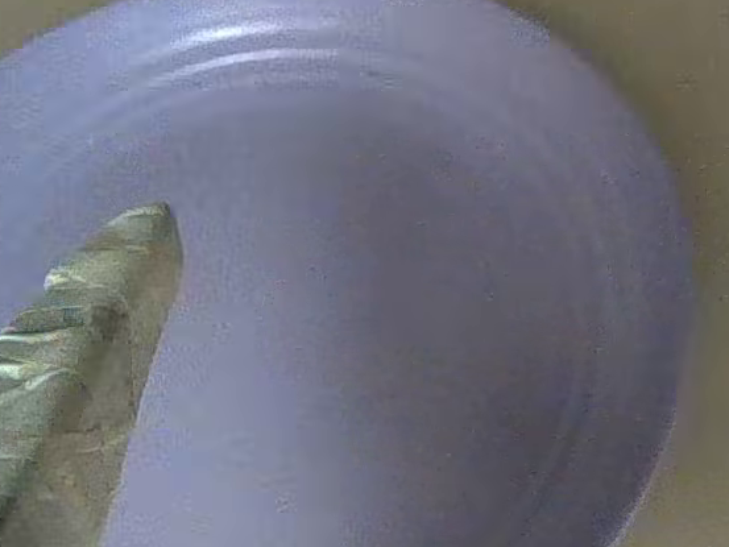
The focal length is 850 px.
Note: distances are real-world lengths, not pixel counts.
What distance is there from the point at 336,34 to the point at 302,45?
0.035ft

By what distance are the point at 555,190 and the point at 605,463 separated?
72 mm

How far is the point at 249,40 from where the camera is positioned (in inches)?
9.96

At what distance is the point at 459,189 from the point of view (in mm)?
221

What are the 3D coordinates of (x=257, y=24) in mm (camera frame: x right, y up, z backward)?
(-31, 74, -253)

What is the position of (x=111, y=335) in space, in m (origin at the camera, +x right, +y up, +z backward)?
(-0.030, -0.007, -0.102)

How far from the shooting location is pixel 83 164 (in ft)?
0.796

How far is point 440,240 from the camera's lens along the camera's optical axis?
21.4 centimetres

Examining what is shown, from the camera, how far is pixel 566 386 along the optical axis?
7.15 inches

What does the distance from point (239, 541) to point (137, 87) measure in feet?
0.444

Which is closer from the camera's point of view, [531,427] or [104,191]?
[531,427]

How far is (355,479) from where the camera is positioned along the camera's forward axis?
0.597 feet

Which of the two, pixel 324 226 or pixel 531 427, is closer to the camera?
pixel 531 427

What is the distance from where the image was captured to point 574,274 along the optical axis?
19.4 centimetres

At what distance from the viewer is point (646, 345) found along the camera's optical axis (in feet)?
0.570

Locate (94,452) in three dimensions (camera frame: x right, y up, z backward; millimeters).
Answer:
(-30, -20, -95)

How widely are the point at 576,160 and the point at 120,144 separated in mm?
128

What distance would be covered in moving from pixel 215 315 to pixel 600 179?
0.329 feet

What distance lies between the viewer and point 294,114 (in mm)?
245

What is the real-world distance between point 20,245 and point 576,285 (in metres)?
0.146
